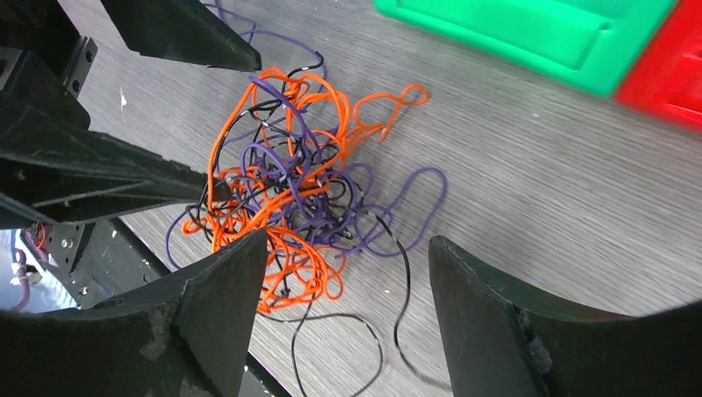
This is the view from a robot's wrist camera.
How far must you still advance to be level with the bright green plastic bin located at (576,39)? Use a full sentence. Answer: The axial distance from the jaws to the bright green plastic bin is 5.4 centimeters.
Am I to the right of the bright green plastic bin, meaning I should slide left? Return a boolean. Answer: false
